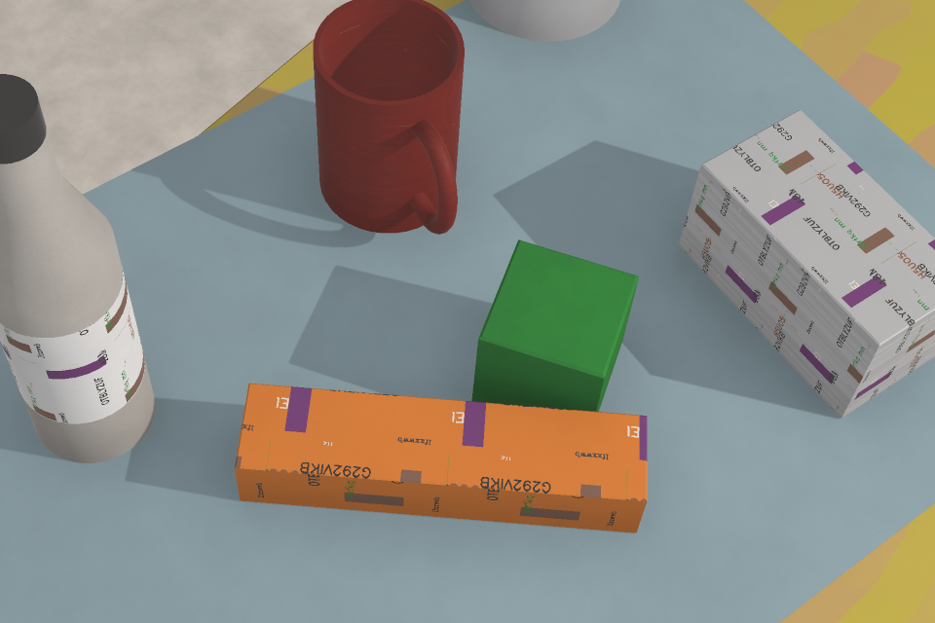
the camera and the cube at 552,331 less than 1000 mm apart? Answer yes or no.
Yes
Please tell me the depth of the box at 816,260 as seen from the camera.
Approx. 738 mm
Guess how far the bottle at 64,299 is from the lens.
Approx. 623 mm
How far from the camera would you say the mug at 389,136 is?
Approx. 754 mm
The spot at 914,543 is how far from the camera?
Approx. 736 mm
Let me know the depth of the spot at 50,561.
Approx. 708 mm
What is the distance between the camera and the spot at 71,402?
Approx. 687 mm
Which one's further back, the spot at 723,183 or the spot at 18,99?
The spot at 723,183
